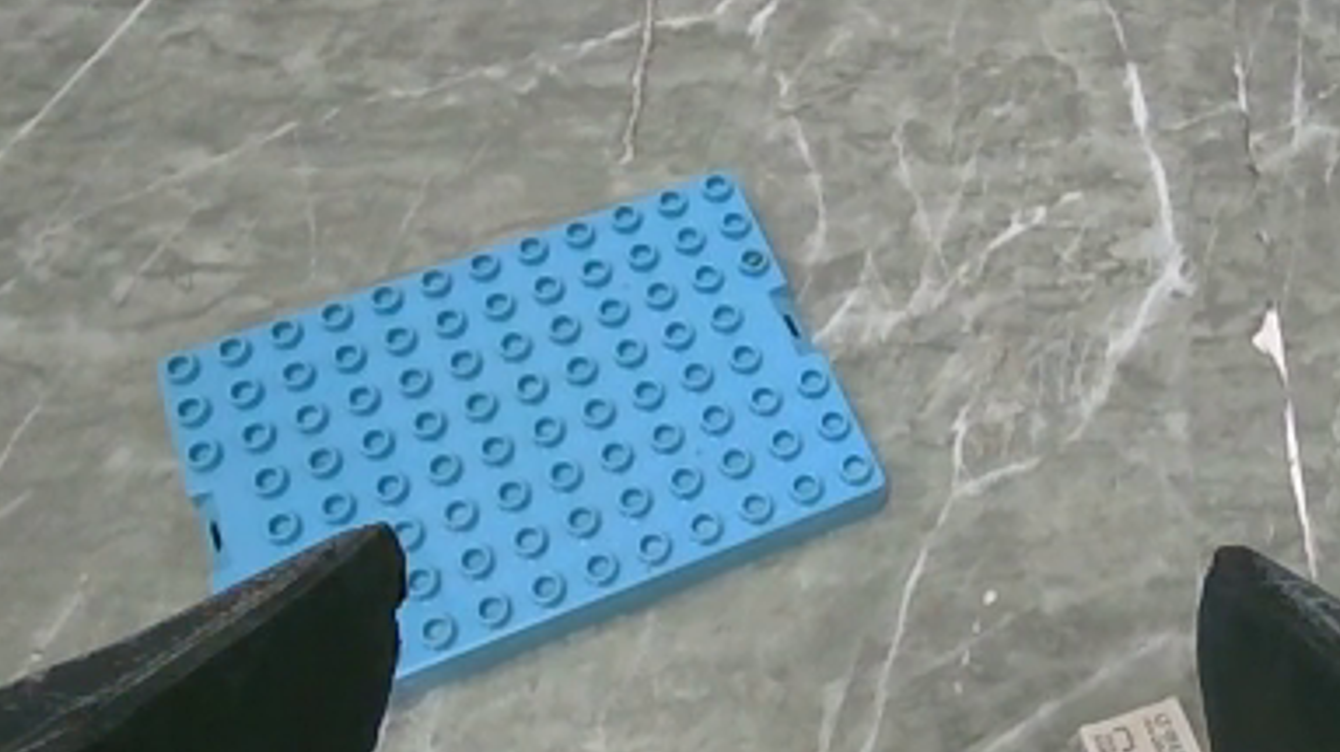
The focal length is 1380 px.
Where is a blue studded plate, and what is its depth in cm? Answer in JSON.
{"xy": [589, 414], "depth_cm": 41.8}
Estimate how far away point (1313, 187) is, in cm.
49.3
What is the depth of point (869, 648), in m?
0.407
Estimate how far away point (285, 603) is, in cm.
12.0
